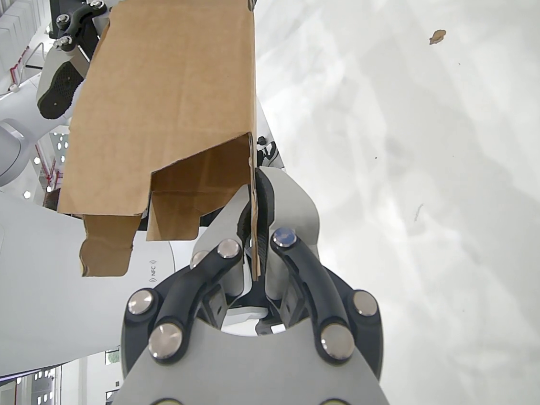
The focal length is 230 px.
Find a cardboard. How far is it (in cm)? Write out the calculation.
Location: (164, 121)
Edge pixels: (75, 109), (255, 110)
Size in pixels = √((255 - 75)² + (110 - 109)²) = 180 px
True size ≈ 7.6 cm
Distance = focal length × true size / size in pixels = 230 × 7.6 / 180 = 9.7 cm
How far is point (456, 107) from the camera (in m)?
0.179
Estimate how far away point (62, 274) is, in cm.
31.9
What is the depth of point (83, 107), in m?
0.097
